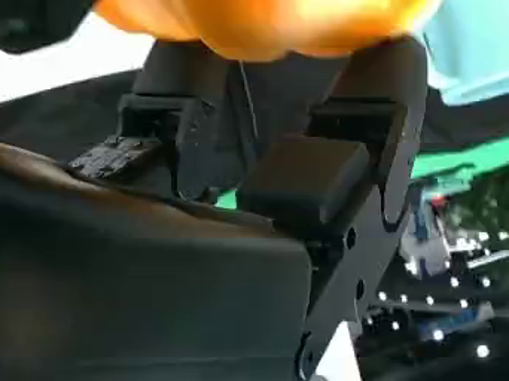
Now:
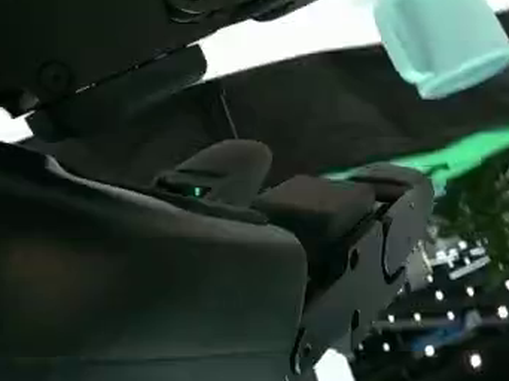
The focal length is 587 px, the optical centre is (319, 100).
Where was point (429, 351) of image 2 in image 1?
[438, 336]
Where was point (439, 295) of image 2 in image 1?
[454, 282]
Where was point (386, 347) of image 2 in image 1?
[395, 326]
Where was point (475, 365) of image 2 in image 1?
[482, 356]
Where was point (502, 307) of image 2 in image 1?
out of view
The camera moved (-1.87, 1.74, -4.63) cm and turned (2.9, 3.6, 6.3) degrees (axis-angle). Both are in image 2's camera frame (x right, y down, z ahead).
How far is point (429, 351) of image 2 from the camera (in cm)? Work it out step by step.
Same point in image 1: (438, 336)
Lens distortion: small
Corrected for the turn = (438, 336) rotated by (-2.9, -3.6, -6.3) degrees = (429, 355)
Disparity in y = 355 - 351 = 4 px, too small to triangulate
Estimated depth ≈ 559.3 cm
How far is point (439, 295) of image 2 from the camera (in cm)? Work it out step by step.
Same point in image 1: (454, 282)
Lens distortion: small
Corrected for the turn = (454, 282) rotated by (-2.9, -3.6, -6.3) degrees = (438, 298)
Disparity in y = 298 - 295 = 3 px, too small to triangulate
Estimated depth ≈ 552.0 cm
